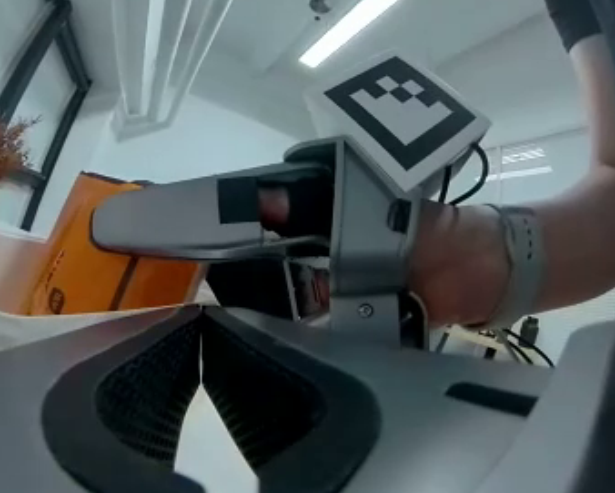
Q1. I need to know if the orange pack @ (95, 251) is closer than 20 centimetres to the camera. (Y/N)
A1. Y

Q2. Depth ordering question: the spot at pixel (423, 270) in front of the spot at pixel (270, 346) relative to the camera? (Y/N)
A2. N

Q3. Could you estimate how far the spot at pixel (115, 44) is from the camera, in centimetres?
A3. 99.6

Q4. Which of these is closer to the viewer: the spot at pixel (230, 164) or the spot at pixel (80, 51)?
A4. spot at pixel (80, 51)

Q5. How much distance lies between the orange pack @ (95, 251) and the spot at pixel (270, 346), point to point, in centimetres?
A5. 9.3

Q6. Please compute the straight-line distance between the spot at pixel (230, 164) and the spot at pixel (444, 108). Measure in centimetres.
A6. 327.7

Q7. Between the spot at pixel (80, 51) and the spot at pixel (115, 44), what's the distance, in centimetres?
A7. 36.2

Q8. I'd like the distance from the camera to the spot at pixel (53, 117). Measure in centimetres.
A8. 116.0

